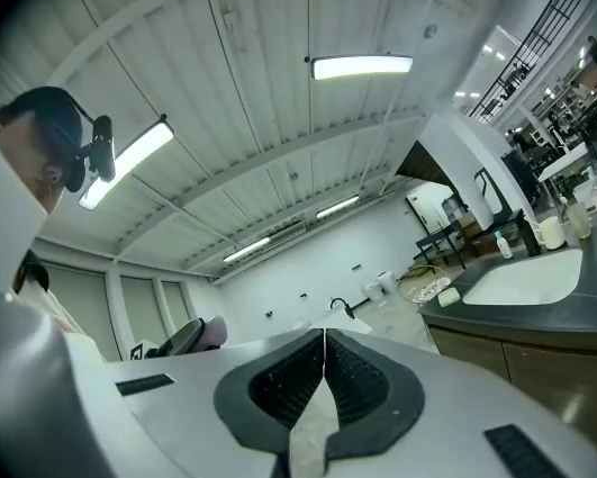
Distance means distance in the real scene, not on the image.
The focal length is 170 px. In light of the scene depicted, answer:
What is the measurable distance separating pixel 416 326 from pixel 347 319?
0.91m

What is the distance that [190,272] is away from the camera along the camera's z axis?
364.7 centimetres

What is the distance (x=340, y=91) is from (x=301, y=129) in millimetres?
650

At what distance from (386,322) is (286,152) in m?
2.93

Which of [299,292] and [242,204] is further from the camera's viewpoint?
[299,292]

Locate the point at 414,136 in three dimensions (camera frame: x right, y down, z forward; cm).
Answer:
(213.3, -200.5, 252.7)

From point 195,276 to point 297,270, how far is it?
266.6 centimetres

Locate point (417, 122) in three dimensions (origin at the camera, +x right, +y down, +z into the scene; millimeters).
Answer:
(2015, -2118, 2230)

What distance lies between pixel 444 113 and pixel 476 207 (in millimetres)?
1687

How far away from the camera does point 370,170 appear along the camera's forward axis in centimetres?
363.4

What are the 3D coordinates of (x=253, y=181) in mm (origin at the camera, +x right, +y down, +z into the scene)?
(-677, -849, 2476)

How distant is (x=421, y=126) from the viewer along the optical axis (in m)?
2.29

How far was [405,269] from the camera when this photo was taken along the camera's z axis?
4.11m

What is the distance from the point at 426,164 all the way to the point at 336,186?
240.1cm

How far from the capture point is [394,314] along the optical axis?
2.46 m

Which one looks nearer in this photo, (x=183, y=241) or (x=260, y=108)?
(x=260, y=108)

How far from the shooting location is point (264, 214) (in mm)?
3455

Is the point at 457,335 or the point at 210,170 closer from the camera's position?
the point at 457,335

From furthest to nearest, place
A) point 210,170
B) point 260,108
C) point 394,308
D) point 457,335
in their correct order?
point 394,308, point 210,170, point 260,108, point 457,335

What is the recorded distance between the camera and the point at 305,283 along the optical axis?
4.46 m

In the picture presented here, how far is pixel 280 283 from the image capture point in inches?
179.47

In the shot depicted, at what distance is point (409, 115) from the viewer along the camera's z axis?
207.0cm

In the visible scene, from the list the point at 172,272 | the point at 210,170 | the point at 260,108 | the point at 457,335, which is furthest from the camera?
the point at 172,272
